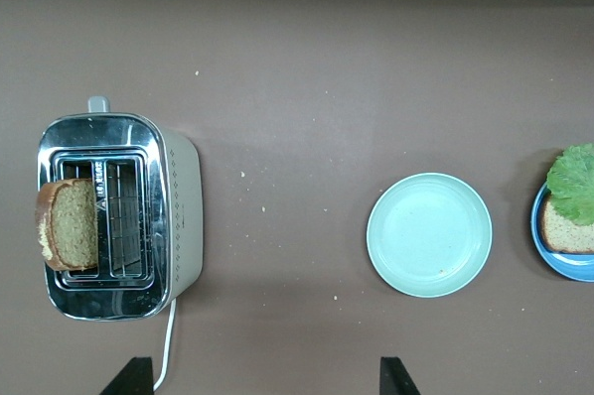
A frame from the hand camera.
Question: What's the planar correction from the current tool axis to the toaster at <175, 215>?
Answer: Move the gripper 5.3 inches left and 1.5 inches up.

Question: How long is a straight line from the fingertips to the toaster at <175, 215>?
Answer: 13.6 inches away.

